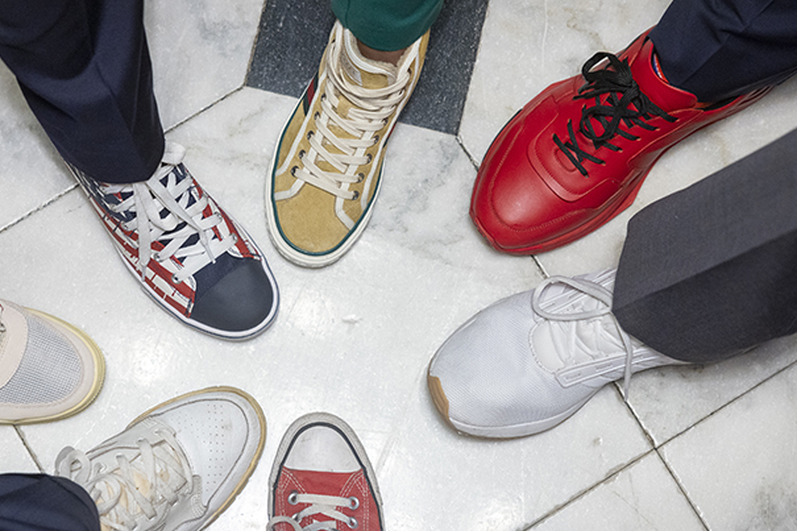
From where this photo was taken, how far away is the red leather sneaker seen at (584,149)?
about 66.8 centimetres
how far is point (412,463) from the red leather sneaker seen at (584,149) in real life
about 32.7 centimetres
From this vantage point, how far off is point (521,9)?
about 75.0 centimetres
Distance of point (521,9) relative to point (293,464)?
about 50.2 centimetres
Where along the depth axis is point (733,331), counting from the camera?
about 55.6 centimetres
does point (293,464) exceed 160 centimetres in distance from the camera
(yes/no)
no
